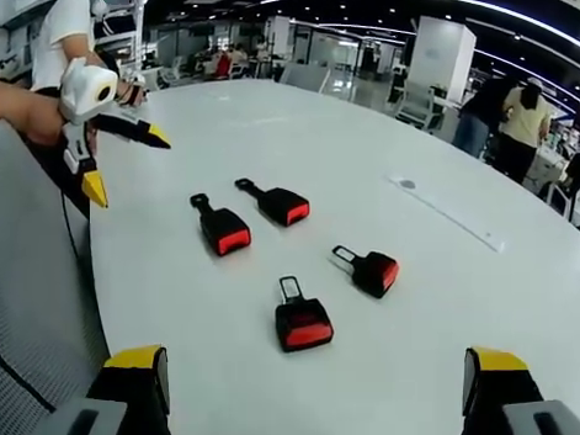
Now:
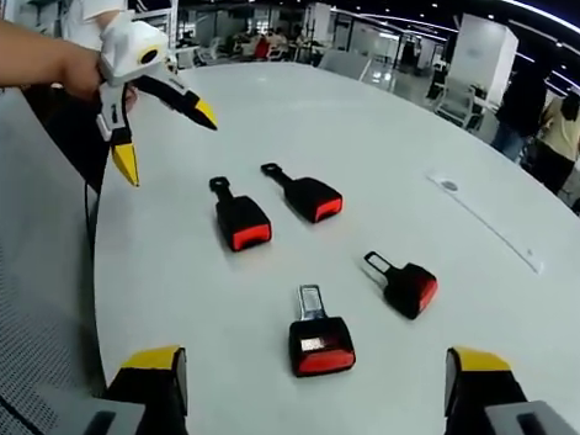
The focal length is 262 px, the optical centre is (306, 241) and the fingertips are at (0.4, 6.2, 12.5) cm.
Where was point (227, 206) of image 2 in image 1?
[209, 218]
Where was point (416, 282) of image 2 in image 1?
[379, 267]
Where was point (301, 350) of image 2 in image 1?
[286, 327]
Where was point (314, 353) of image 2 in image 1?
[298, 328]
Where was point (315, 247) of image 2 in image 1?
[289, 246]
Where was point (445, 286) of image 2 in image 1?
[405, 268]
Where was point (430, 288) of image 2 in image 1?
[391, 271]
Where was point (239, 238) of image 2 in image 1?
[223, 244]
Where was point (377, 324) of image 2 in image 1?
[349, 304]
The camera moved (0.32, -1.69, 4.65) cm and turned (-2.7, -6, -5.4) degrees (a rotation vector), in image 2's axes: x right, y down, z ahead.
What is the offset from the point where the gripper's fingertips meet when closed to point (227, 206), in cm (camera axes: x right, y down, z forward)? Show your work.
In image 1: (209, 218)
Lens distortion: too large to triangulate
Estimated depth ≈ 30.0 cm
Right of the camera ≈ -9.4 cm
Down from the camera ≈ -4.2 cm
From the fingertips = (right, down, depth) - fingertips = (-9.4, -4.2, 30.0) - (0.4, 6.2, 12.5) = (-9.8, -10.4, 17.5) cm
Between the fingers? no
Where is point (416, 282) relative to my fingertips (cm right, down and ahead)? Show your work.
In image 1: (379, 267)
Lens distortion: too large to triangulate
Estimated depth ≈ 25.2 cm
Right of the camera ≈ 11.5 cm
Down from the camera ≈ 4.3 cm
From the fingertips = (right, down, depth) - fingertips = (11.5, 4.3, 25.2) - (0.4, 6.2, 12.5) = (11.1, -1.9, 12.7) cm
Between the fingers? no
